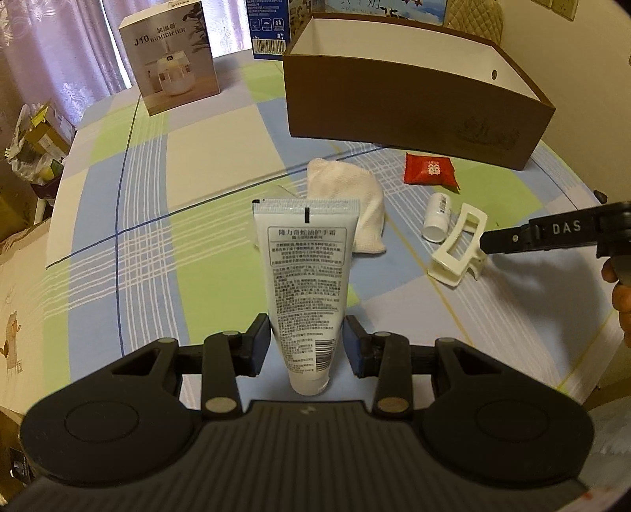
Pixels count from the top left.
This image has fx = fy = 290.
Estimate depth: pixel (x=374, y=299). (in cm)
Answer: Close to 24.4cm.
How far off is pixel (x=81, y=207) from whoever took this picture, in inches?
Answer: Roughly 12.5in from the viewpoint.
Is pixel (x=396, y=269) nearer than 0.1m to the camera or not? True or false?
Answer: false
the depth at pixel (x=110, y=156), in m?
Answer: Roughly 0.370m.
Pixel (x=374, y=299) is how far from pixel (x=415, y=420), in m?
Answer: About 0.191m, straight-line.
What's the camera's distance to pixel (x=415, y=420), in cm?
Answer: 5.6cm from the camera.
